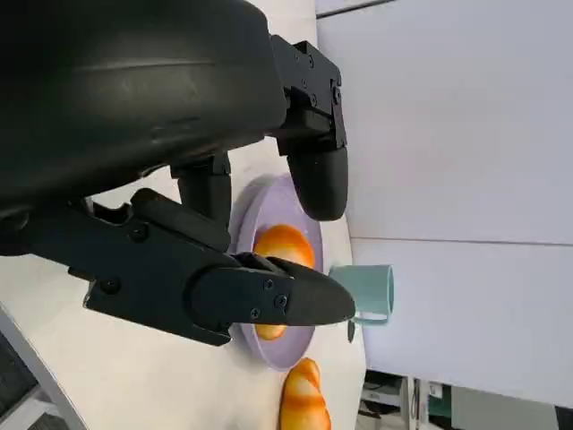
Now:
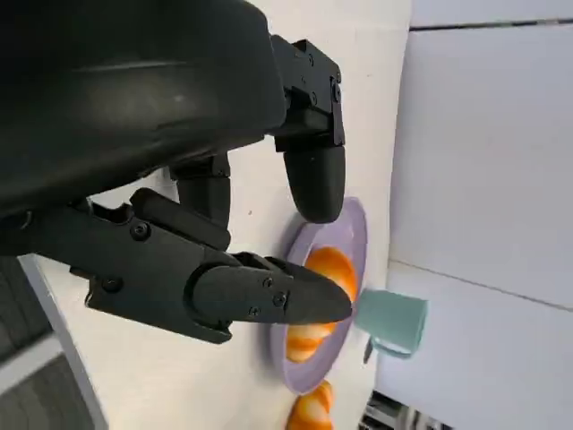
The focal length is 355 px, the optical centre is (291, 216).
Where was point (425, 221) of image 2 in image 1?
[374, 192]
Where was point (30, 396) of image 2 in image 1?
out of view
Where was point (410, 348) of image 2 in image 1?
[385, 313]
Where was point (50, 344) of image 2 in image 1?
[31, 407]
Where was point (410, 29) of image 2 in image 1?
[317, 17]
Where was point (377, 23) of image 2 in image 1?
[282, 13]
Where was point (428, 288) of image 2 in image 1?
[392, 256]
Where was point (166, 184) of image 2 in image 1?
hidden
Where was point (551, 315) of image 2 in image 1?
[503, 252]
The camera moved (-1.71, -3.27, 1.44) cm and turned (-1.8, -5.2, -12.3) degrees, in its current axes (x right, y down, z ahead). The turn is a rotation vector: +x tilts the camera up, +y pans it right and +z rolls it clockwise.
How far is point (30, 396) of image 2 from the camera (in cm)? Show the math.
Same point in image 1: out of view, so can't triangulate
Depth by eye ≈ 88.2 cm
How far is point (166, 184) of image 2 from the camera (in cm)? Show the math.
Same point in image 1: hidden, so can't triangulate
Depth by eye ≈ 18.5 cm
